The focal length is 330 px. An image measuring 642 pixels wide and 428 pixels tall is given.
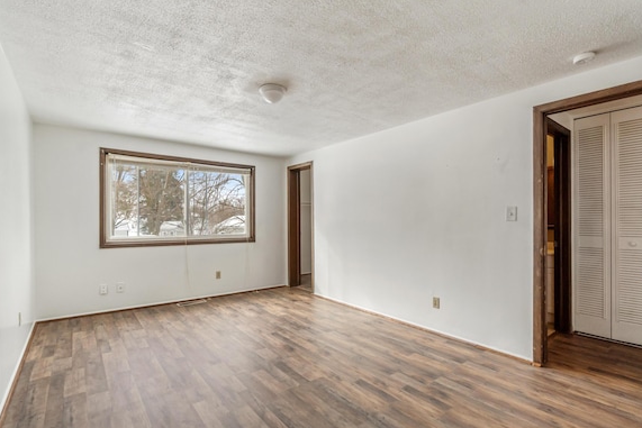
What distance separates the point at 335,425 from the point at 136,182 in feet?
12.5

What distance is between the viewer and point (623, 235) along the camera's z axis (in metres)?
3.13

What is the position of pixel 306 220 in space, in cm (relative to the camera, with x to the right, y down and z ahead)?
(-32, 15, 686)

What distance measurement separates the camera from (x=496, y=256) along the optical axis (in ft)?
9.57

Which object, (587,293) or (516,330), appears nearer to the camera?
(516,330)

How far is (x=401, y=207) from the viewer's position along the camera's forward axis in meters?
3.72

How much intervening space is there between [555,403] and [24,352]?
4.03 metres

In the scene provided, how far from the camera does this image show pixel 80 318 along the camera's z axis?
12.2 feet

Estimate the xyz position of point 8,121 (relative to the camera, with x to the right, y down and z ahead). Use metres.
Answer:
(-2.18, -0.64, 2.21)

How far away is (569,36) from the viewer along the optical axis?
2.00 meters

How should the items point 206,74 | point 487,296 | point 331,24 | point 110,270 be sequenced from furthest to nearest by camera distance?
point 110,270 > point 487,296 > point 206,74 > point 331,24

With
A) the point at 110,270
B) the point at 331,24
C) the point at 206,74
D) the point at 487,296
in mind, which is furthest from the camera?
the point at 110,270

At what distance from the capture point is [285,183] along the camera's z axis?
222 inches

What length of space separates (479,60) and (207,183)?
12.6 feet

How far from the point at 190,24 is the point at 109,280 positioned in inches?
136

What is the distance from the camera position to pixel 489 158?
2981mm

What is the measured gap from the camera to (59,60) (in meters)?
2.17

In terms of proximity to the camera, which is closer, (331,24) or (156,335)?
(331,24)

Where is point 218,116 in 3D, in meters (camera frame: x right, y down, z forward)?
(-1.06, -1.00, 3.33)

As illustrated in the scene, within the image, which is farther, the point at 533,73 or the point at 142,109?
the point at 142,109

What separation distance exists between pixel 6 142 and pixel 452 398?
11.2ft

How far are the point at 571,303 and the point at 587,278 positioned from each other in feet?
1.01

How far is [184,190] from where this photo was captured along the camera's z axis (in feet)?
15.1
